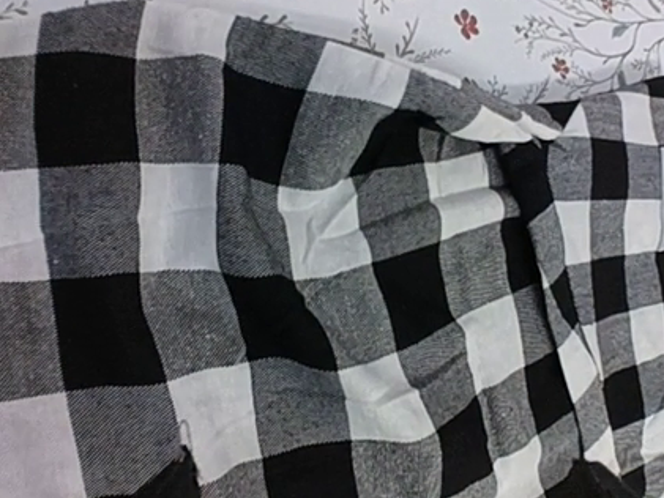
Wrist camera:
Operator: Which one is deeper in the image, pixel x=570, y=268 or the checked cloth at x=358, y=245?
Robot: pixel x=570, y=268
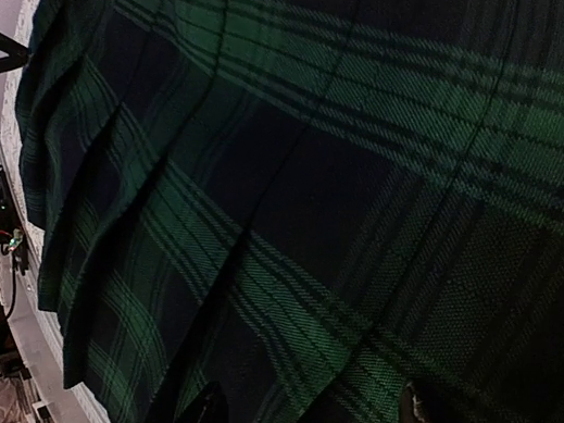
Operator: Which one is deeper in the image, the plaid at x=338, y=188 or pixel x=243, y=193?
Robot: pixel x=243, y=193
